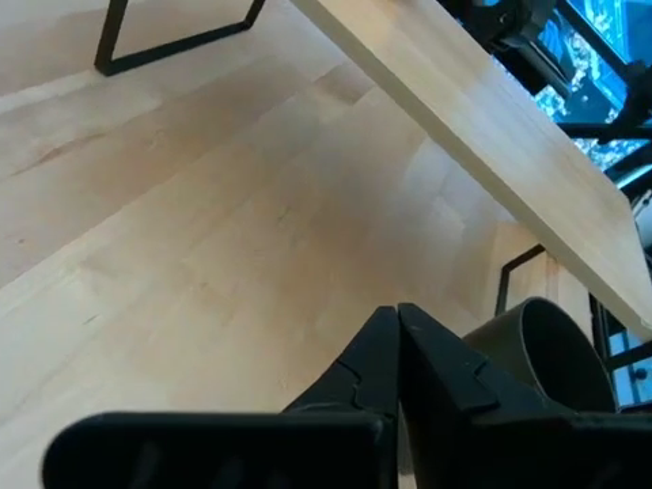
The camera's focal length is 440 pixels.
1. Could you work out the distance between the surface at x=491, y=131 and the surface at x=595, y=262?
10.7 centimeters
2. Work out how far the surface at x=542, y=25 is from the camera's viewpoint.
64.2 centimeters
3. Please report the distance between the lens and the surface at x=300, y=304.
30.6 centimeters
4. Of the surface at x=230, y=27 and the surface at x=491, y=131, which one is farther from the camera?
the surface at x=230, y=27
5. Which object has the greater depth, the surface at x=579, y=243 or the surface at x=177, y=135?
the surface at x=177, y=135
6. Estimate the true distance between the surface at x=300, y=304 and the surface at x=579, y=243.
18.7 centimeters
